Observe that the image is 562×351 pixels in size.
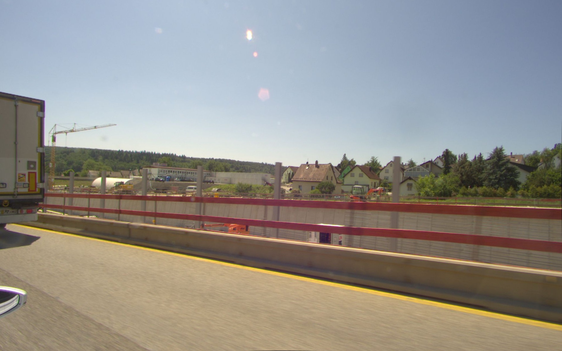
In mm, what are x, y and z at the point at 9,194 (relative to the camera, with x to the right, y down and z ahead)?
(-8847, 434, 9357)

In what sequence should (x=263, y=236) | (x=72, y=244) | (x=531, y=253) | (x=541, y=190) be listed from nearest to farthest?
(x=72, y=244) → (x=531, y=253) → (x=263, y=236) → (x=541, y=190)

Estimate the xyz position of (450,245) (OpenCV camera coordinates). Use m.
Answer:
(16.01, 5.87, 27.17)

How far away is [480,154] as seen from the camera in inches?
2545

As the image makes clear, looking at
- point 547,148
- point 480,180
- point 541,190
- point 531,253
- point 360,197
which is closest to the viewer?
point 531,253

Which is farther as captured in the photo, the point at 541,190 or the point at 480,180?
the point at 480,180

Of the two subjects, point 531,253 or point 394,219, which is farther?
point 531,253

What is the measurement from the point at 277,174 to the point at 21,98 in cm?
873

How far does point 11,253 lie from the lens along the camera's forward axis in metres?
6.29

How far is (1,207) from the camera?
367 inches

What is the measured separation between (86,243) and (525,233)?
31.2m

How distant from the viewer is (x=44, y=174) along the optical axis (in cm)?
845

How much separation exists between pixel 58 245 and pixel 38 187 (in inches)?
94.6

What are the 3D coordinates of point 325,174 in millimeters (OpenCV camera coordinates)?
(10960, -1560, 71864)

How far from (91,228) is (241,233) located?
2298 centimetres

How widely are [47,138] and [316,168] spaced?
6846 cm

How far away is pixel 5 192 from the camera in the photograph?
7703 millimetres

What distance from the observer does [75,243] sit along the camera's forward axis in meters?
7.35

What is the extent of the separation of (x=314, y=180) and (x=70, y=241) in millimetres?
65182

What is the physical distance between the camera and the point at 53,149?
28.1 ft

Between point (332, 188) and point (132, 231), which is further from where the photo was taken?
point (332, 188)

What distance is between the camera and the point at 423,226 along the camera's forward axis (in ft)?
94.2

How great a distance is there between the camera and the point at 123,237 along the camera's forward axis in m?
7.59
